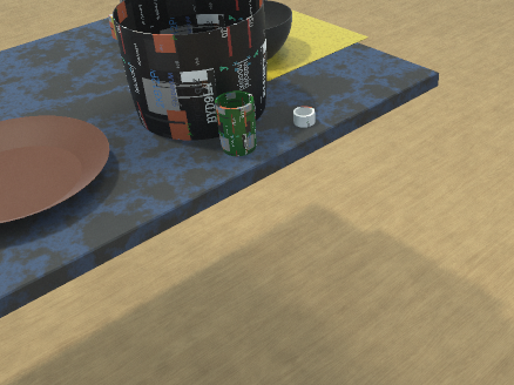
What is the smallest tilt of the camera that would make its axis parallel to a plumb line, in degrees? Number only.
55
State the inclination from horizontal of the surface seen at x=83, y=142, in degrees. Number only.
32
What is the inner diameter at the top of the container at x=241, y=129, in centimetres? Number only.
5
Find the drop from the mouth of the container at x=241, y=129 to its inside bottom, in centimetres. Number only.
8
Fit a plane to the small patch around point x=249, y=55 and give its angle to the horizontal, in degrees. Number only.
89
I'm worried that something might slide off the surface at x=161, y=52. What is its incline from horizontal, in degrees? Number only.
90
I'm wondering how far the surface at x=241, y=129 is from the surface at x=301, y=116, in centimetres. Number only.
12
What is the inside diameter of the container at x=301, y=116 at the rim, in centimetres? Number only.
3
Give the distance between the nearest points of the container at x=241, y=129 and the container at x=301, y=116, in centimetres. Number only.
8
